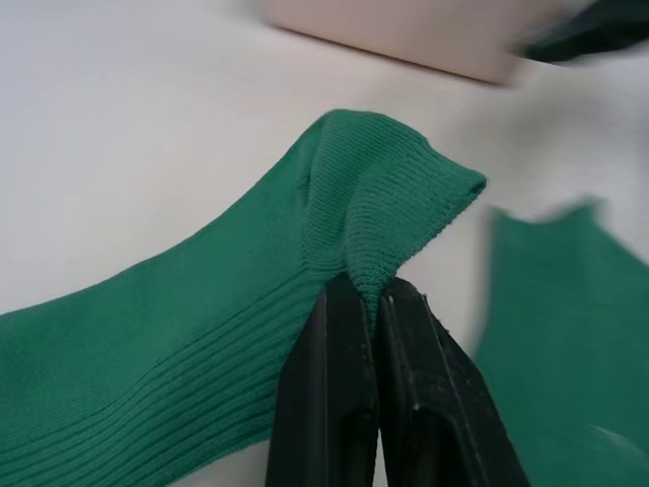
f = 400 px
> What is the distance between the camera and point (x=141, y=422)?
I'd estimate 9.9 cm.
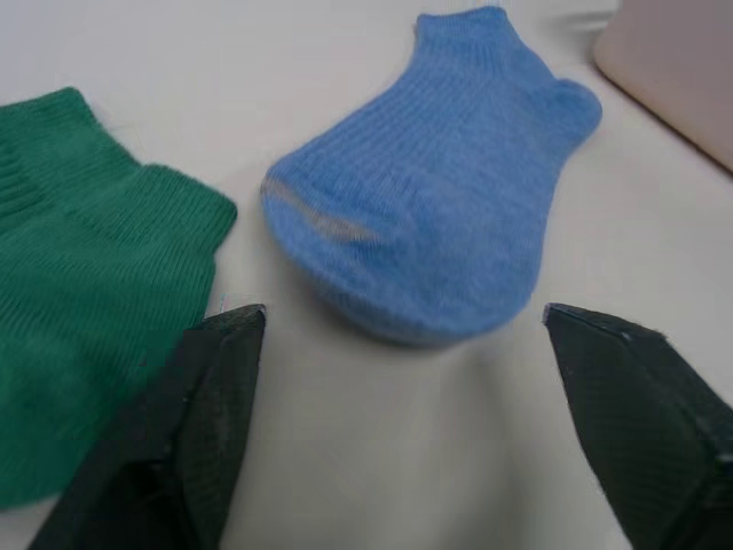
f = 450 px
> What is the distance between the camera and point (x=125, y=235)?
I'd estimate 11.3 cm.
